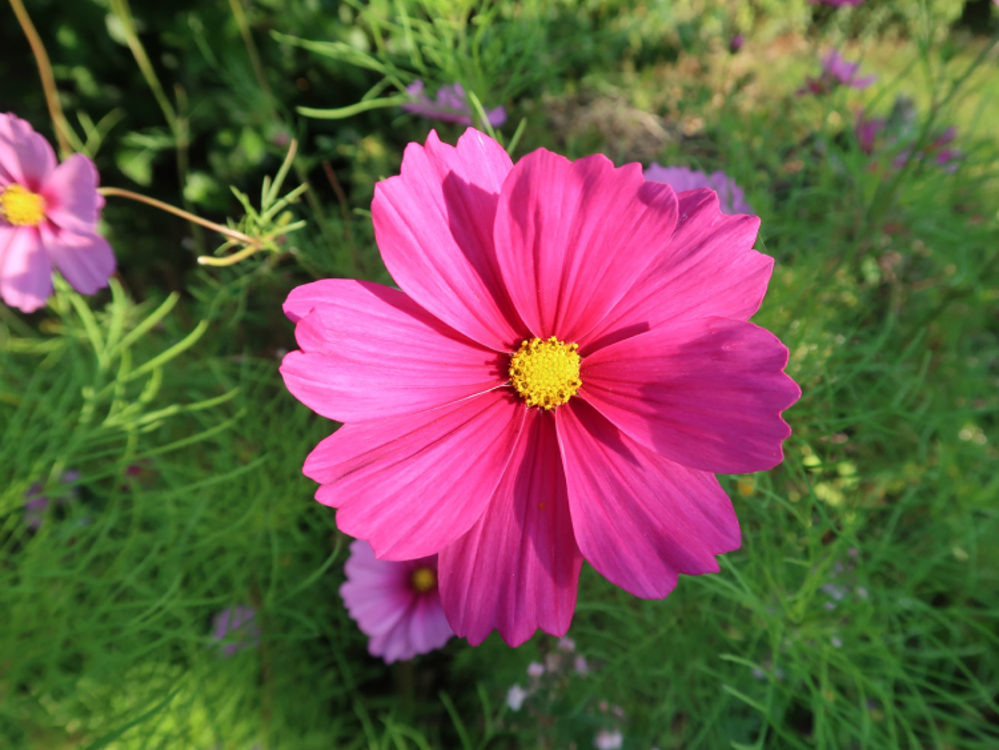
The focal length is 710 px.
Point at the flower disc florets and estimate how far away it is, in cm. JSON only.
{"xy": [546, 372], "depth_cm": 12.7}
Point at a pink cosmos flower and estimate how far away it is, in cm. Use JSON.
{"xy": [541, 380], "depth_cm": 12.7}
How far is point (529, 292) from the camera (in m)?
0.12
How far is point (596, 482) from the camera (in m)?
0.12
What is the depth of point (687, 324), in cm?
11.5
